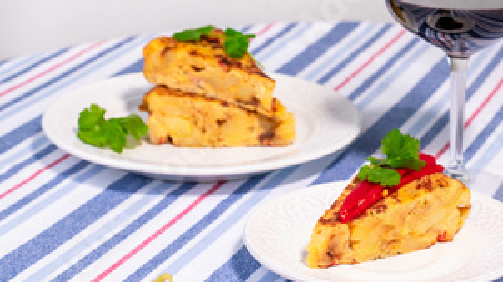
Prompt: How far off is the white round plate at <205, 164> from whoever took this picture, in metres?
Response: The camera is 1.065 metres from the white round plate at <205, 164>.

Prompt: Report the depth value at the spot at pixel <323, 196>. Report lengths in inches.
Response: Close to 39.2 inches.

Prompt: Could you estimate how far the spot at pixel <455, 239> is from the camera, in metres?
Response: It's roughly 0.952 metres from the lens.

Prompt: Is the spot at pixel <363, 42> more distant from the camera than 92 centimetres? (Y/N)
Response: Y

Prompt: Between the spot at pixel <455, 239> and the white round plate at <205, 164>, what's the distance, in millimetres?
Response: Roughly 195 millimetres.

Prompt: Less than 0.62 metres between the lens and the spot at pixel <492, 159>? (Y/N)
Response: N

